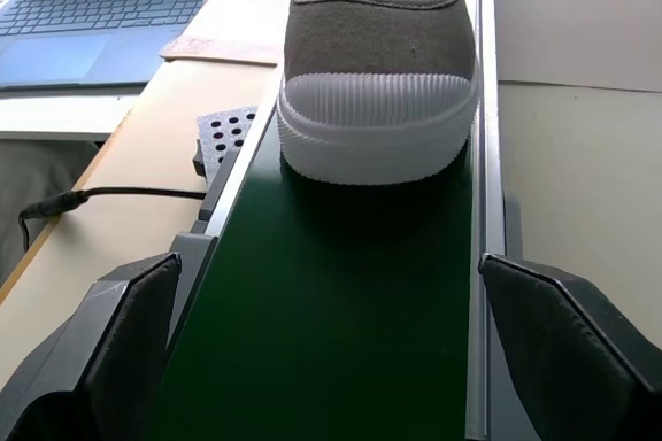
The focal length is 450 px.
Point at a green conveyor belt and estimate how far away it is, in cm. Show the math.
Location: (348, 332)
Edges: (187, 320), (467, 328)
Apparent span = sqrt((467 - 187)**2 + (328 - 320)**2) = 280 px
Physical span ~ 7.8 cm
Depth = focal length * physical span / apparent span = 450 * 7.8 / 280 = 12.5 cm
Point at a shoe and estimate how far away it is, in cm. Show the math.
Location: (377, 102)
Edges: (284, 77), (478, 77)
Apparent span = 478 - 284 = 194 px
Physical span ~ 6.2 cm
Depth = focal length * physical span / apparent span = 450 * 6.2 / 194 = 14.4 cm
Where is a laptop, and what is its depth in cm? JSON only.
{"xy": [78, 28], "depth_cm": 49.2}
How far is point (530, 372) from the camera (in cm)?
8.2
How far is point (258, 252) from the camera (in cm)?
14.4
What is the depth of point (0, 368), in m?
0.197
